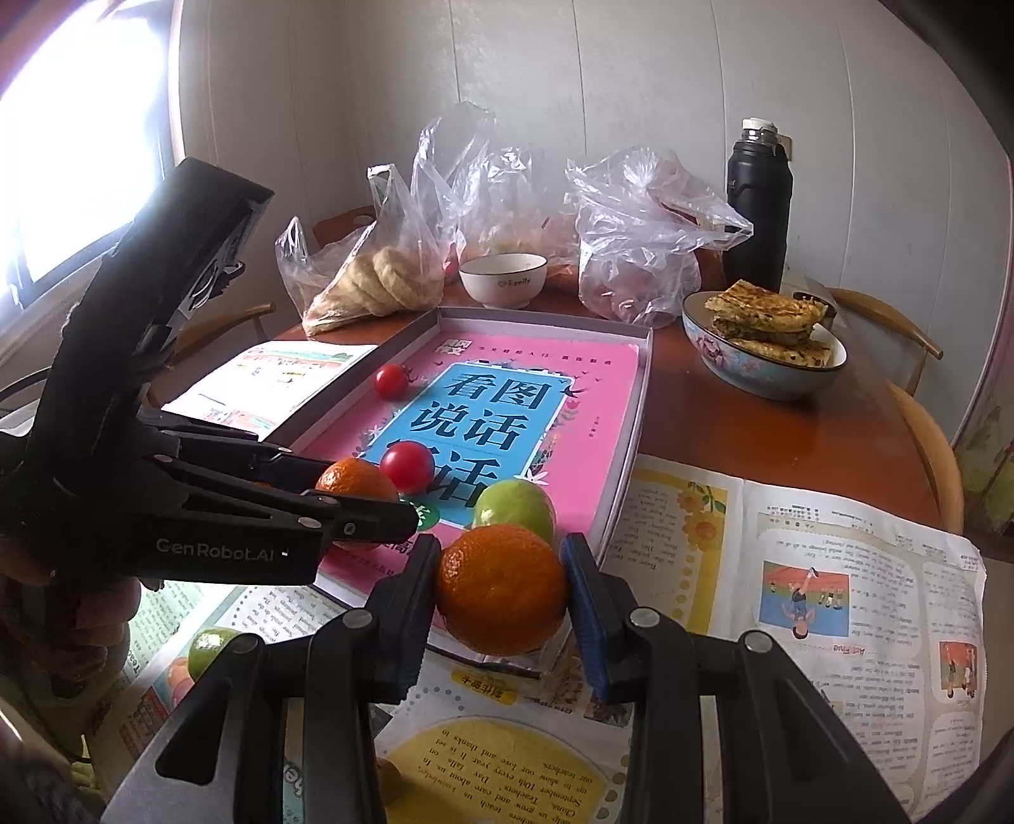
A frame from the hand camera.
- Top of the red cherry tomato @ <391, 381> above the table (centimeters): 2.1
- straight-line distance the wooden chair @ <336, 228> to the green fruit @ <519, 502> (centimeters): 116.9
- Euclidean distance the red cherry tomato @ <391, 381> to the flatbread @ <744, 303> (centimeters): 32.0
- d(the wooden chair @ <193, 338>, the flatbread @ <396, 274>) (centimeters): 76.2
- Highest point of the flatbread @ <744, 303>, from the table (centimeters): 8.2
